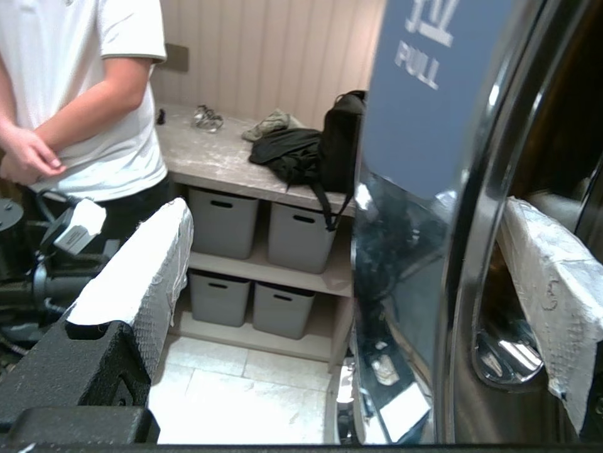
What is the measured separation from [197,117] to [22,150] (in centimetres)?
65.6

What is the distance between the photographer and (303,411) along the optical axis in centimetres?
160.5

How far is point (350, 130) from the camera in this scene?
112.4 centimetres

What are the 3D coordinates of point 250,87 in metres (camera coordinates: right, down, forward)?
(-0.186, -0.510, 1.496)

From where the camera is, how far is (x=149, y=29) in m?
0.863

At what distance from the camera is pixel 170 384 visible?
5.307ft

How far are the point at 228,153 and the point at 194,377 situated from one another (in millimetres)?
928

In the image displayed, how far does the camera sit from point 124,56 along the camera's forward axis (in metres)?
0.858

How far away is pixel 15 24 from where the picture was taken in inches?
34.65

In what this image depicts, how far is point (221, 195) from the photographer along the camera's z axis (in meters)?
1.325

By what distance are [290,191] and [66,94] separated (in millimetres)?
611

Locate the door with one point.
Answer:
[410,265]

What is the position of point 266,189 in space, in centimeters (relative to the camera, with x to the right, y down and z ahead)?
(-10.5, -11.0, 120.9)

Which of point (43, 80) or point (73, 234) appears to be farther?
point (43, 80)

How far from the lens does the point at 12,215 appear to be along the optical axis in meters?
0.397

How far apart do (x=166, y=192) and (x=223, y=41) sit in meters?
0.624

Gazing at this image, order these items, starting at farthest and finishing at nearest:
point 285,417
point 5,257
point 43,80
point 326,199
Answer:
1. point 285,417
2. point 326,199
3. point 43,80
4. point 5,257

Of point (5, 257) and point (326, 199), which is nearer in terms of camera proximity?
point (5, 257)
